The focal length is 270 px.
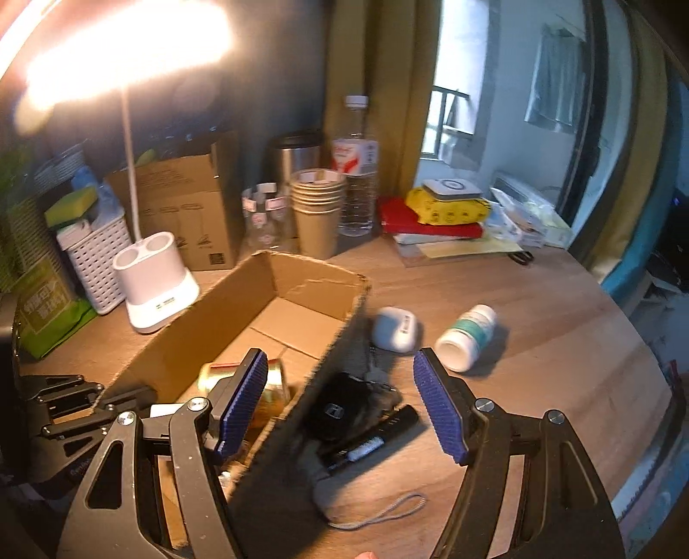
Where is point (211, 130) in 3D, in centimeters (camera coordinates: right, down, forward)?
(-19.2, -22.5, 31.4)

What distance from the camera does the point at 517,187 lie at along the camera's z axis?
5.886 feet

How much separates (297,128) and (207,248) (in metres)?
0.227

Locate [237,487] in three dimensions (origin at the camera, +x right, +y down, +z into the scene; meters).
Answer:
(-0.056, 0.112, 0.104)

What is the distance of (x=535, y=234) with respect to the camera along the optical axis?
423 millimetres

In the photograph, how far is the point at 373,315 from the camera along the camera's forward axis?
0.307 m

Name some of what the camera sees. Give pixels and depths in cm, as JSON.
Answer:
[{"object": "black car key", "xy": [340, 409], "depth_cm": 20.2}, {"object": "white pill bottle", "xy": [467, 331], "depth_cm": 23.5}, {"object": "white earbud case", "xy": [394, 329], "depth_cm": 26.5}]

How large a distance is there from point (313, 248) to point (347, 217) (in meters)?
0.089

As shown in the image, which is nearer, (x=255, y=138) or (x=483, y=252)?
(x=255, y=138)

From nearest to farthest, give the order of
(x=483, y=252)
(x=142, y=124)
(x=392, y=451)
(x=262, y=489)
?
(x=262, y=489) → (x=392, y=451) → (x=142, y=124) → (x=483, y=252)

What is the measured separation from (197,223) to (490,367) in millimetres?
397

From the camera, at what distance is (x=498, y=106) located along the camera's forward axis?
158.2 cm

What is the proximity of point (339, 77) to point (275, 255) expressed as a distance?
0.922ft

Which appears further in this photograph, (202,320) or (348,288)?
(348,288)

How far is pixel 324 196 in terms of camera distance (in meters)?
0.315

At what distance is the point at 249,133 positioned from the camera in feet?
1.141

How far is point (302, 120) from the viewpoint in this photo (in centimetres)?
35.4

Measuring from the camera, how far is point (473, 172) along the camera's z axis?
6.582 ft
